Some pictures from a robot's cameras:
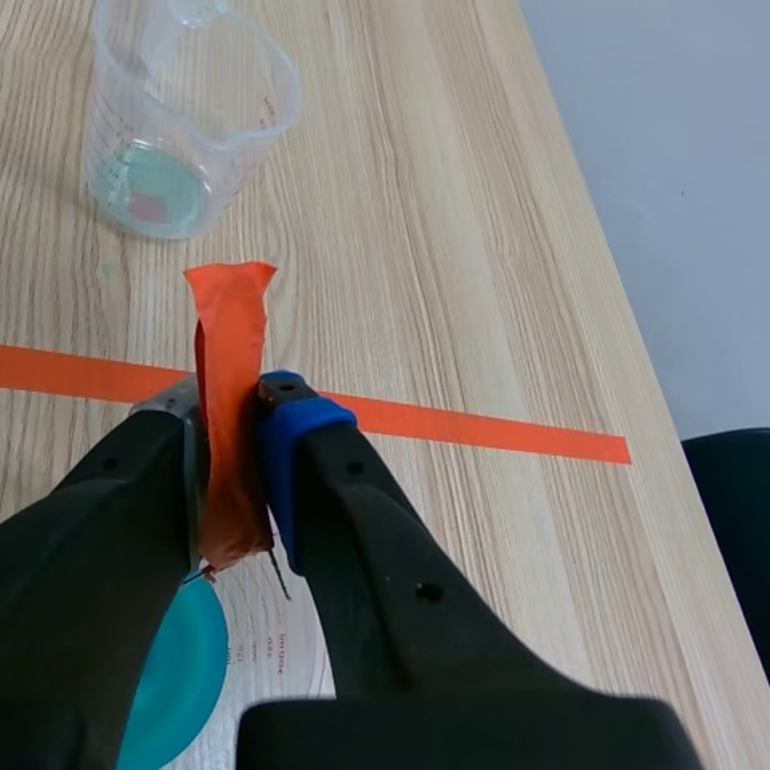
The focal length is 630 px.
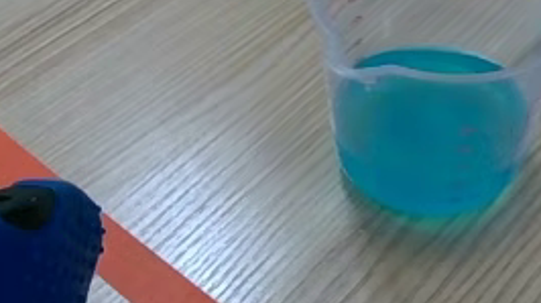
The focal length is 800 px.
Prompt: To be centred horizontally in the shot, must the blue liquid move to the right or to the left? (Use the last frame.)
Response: left

